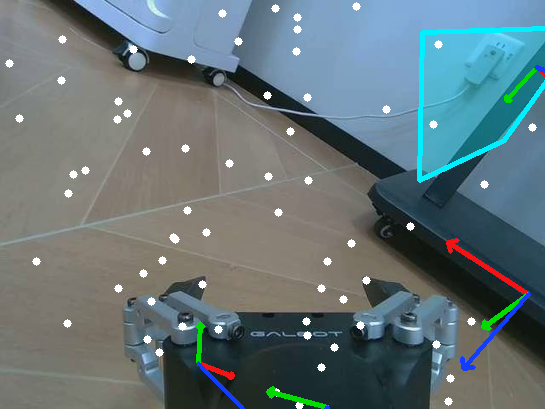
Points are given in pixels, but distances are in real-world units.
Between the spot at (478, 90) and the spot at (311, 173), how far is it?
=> Approximately 481mm.
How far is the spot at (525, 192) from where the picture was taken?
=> Maybe 799mm.
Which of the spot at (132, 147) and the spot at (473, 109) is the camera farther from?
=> The spot at (473, 109), it's more distant.
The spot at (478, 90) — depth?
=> Its depth is about 813mm.
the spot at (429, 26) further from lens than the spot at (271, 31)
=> no
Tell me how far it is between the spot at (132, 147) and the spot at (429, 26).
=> That's roughly 806mm.
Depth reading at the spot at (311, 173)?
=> I'd say 733mm.
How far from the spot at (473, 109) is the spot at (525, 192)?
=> Around 238mm.
